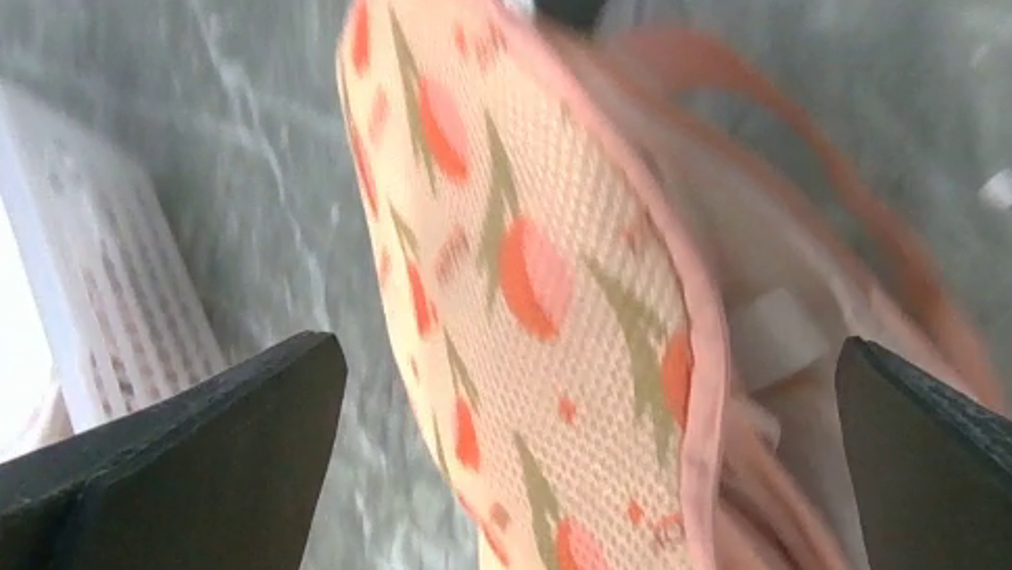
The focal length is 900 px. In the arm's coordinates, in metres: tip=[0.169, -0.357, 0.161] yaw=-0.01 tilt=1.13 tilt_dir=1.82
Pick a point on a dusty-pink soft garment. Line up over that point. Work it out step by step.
Dusty-pink soft garment: at (629, 297)
Spot straight below the gripper: (687, 369)
Offset right in the image ≈ -0.015 m
Offset up in the image ≈ 0.016 m
Image right, in the arm's axes = (cos(yaw), sin(yaw)) = (cos(-0.01), sin(-0.01)) = (1.000, -0.010)
Image up, in the arm's axes = (-sin(yaw), cos(yaw)) = (0.010, 1.000)
Move = offset right × image right + offset up × image up = -0.015 × (1.000, -0.010) + 0.016 × (0.010, 1.000) = (-0.015, 0.016) m
Goal = tip + move = (0.169, -0.357) + (-0.015, 0.016) = (0.154, -0.341) m
Distance to move = √((-0.015)² + 0.016²) = 0.022 m
Lined up before the move (within 0.02 m)? 0.022 ≥ 0.02, so no
